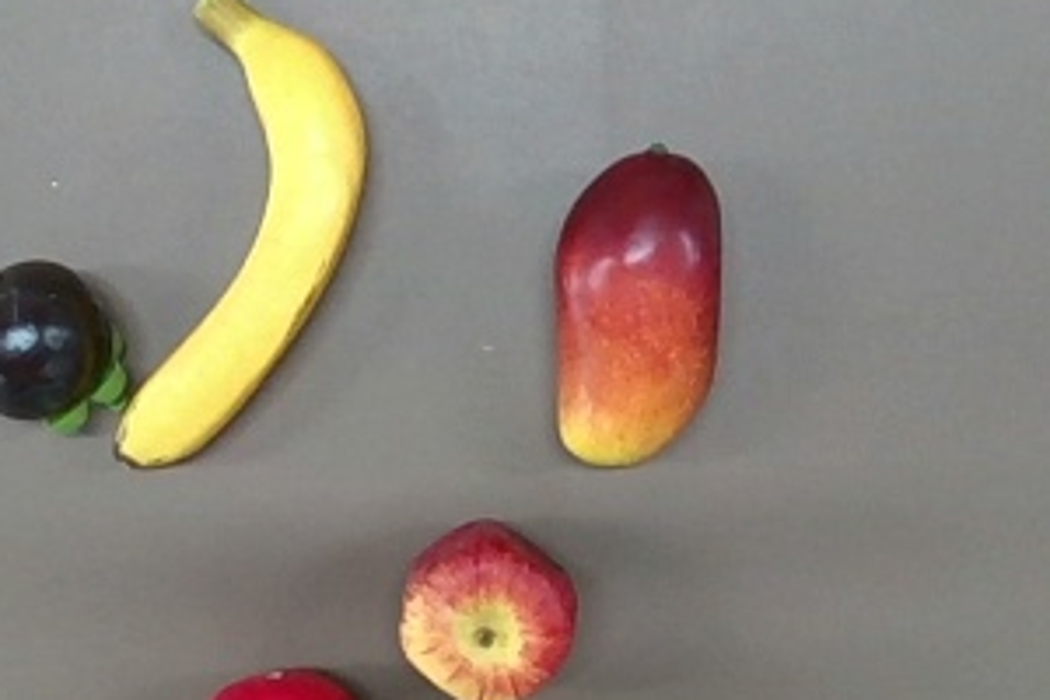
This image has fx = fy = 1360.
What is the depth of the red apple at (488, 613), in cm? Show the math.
True size: about 6.7 cm
Edges: (425, 677), (548, 553)
Apparent size = sqrt((548 - 425)^2 + (677 - 553)^2) = 175 px
Depth = focal length * true size / apparent size = 1360 * 6.7 / 175 = 52.1 cm
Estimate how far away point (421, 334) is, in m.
0.560
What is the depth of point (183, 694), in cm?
58.5
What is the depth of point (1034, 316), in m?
0.549
